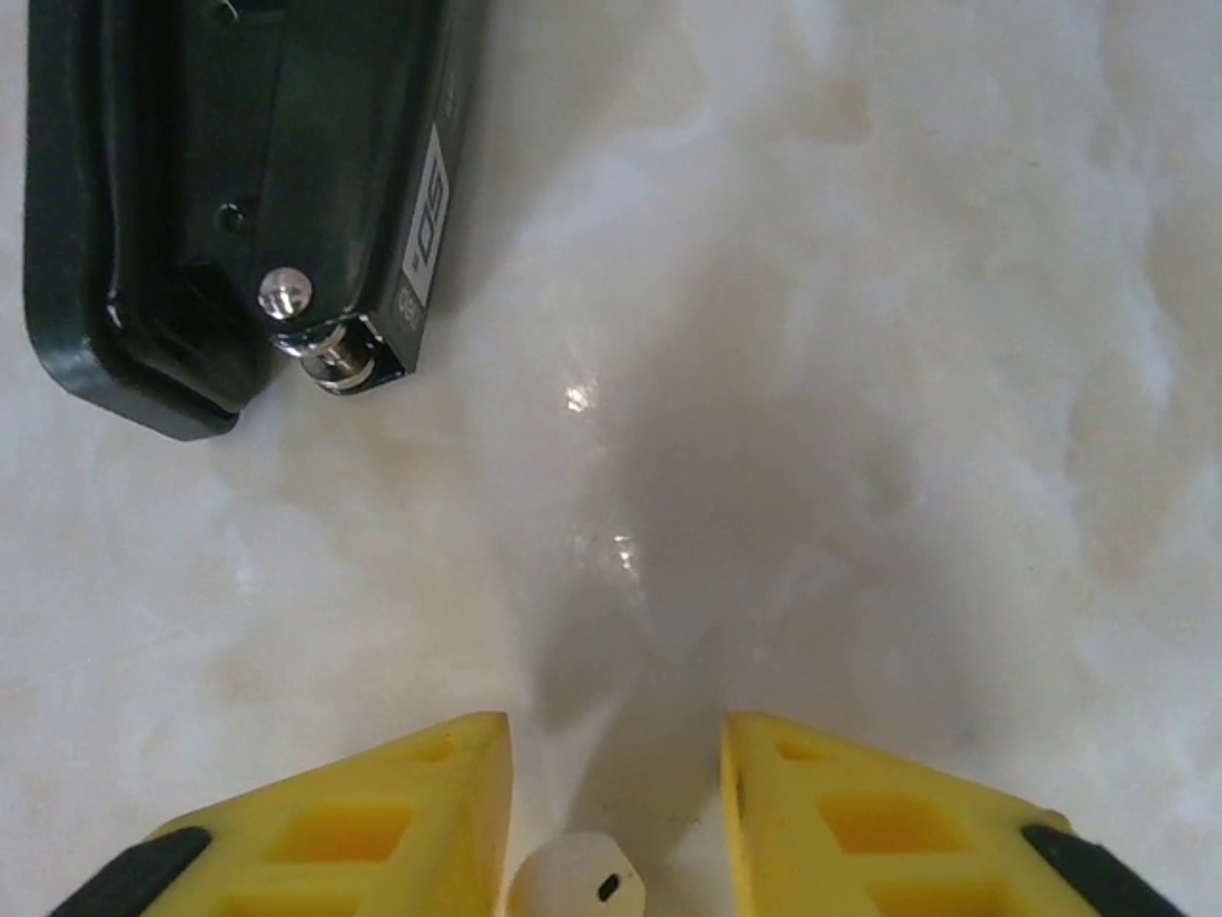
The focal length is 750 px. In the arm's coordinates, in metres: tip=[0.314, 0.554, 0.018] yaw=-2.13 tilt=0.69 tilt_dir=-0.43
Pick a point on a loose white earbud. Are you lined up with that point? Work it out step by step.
Loose white earbud: at (568, 883)
Where the gripper would land if lowered vertically: (618, 747)
Offset right in the picture: about -0.005 m
Offset up in the picture: about -0.014 m
Picture right, in the arm's axes = (cos(yaw), sin(yaw)) = (cos(-2.13), sin(-2.13)) = (-0.531, -0.848)
Picture up, in the arm's axes = (-sin(yaw), cos(yaw)) = (0.848, -0.531)
Move = offset right * picture right + offset up * picture up = -0.005 * (-0.531, -0.848) + (-0.014) * (0.848, -0.531) = (-0.009, 0.012) m
Target = tip + move = (0.314, 0.554) + (-0.009, 0.012) = (0.305, 0.566) m
Distance to move = sqrt((-0.009)^2 + 0.012^2) = 0.015 m
Lined up (within 0.02 m)? 0.015 < 0.02, so yes
